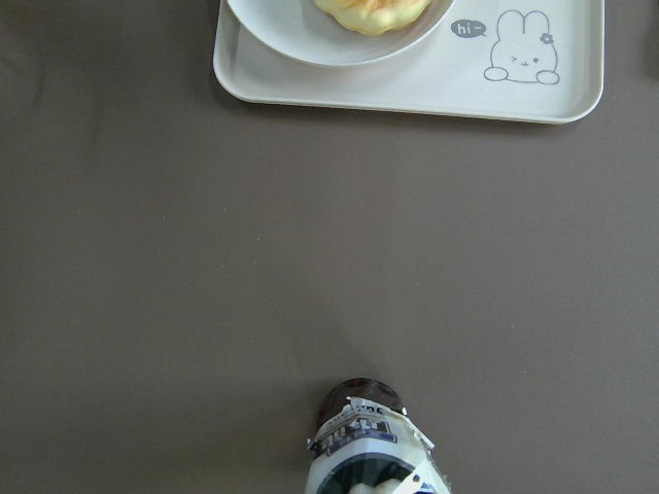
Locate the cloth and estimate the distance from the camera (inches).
This photo doesn't show any cloth.

Give the pixel coordinates of the cream tray.
(412, 98)

